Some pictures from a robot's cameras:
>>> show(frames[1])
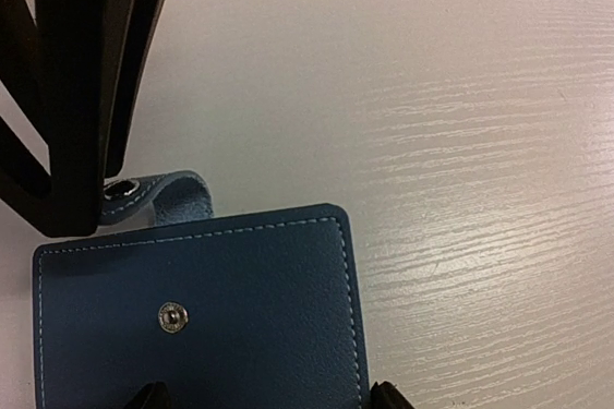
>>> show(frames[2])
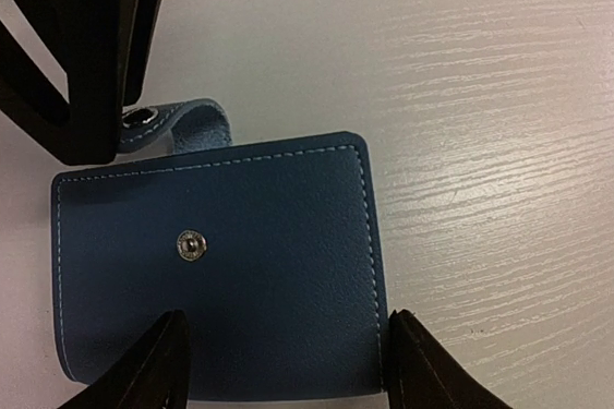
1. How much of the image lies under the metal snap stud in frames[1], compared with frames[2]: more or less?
Less.
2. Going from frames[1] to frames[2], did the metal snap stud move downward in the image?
No.
